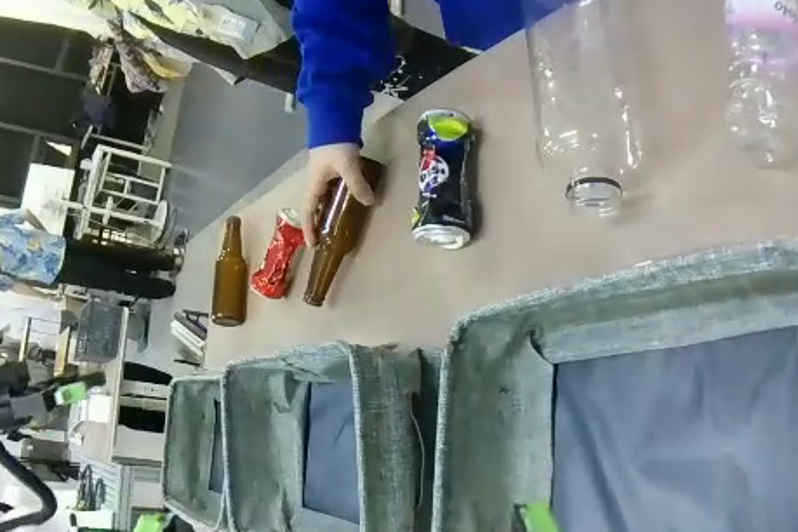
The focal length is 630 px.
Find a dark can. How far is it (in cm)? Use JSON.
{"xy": [445, 134], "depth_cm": 56.9}
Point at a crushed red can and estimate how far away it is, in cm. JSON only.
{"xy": [272, 277], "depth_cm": 88.1}
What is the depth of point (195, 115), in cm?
509.1
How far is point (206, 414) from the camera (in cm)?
108.4
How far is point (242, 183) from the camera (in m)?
3.76
